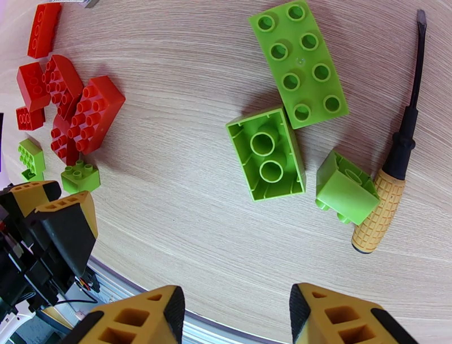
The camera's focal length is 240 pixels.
<question>For a grab at the centre of this view, which way should the robot correct to get the tipped brick at 346,188, left or right?</question>
<answer>Right.</answer>
<question>To find the tipped brick at 346,188 in a copy of this photo flipped top-to-bottom, should you look on the right or left?</question>
<answer>Right.</answer>
